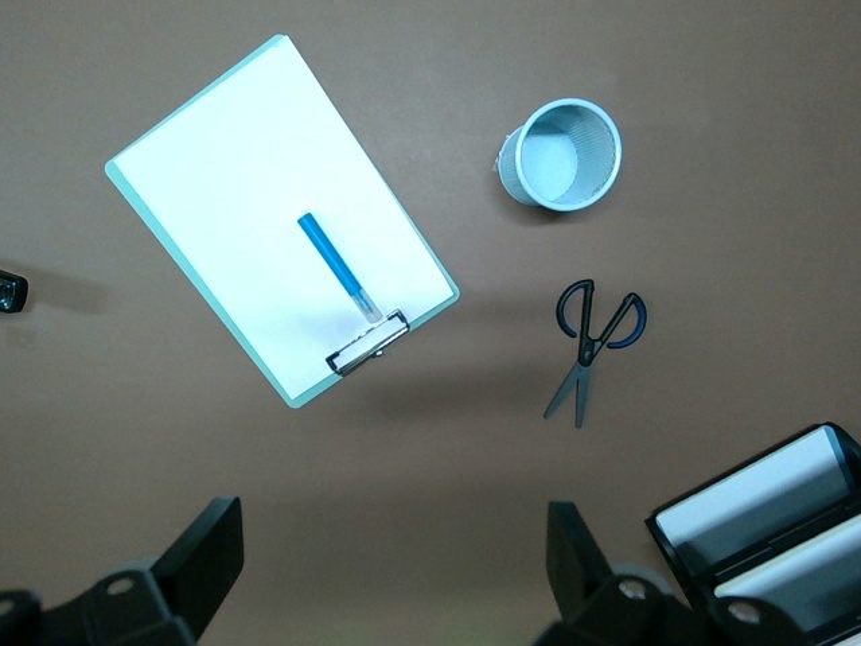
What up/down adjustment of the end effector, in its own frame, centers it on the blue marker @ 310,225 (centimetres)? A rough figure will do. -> 12 centimetres up
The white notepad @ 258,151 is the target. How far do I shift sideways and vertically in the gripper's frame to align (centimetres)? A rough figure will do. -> 16 centimetres to the left, then 19 centimetres up
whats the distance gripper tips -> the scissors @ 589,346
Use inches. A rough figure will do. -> 17 inches
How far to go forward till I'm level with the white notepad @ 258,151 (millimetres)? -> 375 millimetres
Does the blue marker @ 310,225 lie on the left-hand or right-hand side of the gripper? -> left
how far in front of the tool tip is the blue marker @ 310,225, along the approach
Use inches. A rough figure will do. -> 14 inches
